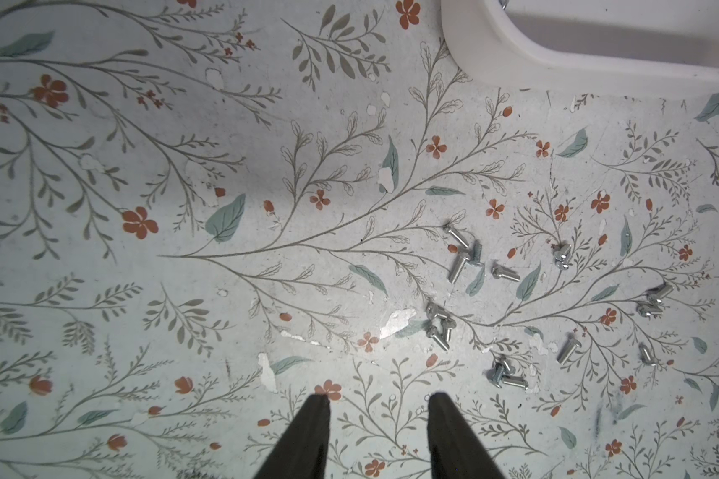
camera depth of the pin-like screw near 463,258	207mm.
lateral correction for the pin-like screw near 463,258	Right.
